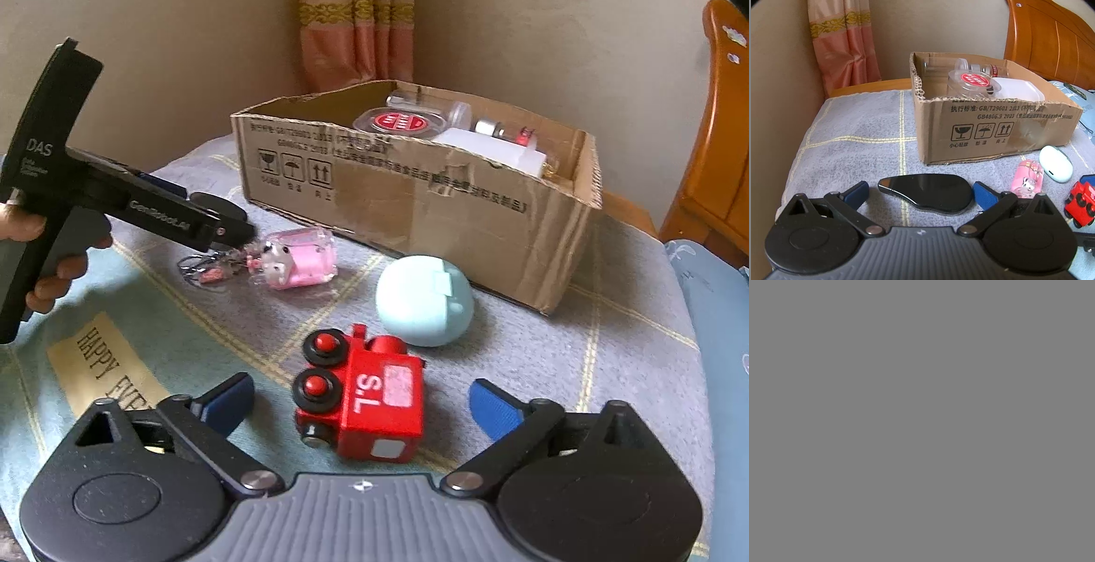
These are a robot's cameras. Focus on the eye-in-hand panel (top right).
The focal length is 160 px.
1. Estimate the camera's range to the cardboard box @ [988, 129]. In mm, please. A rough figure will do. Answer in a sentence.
The camera is 146 mm from the cardboard box @ [988, 129].
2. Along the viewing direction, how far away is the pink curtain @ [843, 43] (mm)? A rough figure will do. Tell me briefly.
Maybe 424 mm.
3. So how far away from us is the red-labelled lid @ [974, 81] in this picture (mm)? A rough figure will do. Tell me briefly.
Depth: 210 mm.
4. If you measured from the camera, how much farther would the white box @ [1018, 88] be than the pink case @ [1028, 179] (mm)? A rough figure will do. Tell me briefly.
Just about 80 mm.
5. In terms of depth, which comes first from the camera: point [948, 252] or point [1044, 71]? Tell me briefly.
Going with point [948, 252].
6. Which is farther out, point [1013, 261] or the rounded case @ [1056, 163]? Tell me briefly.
Probably the rounded case @ [1056, 163].
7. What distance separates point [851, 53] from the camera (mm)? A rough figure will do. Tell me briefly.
About 471 mm from the camera.
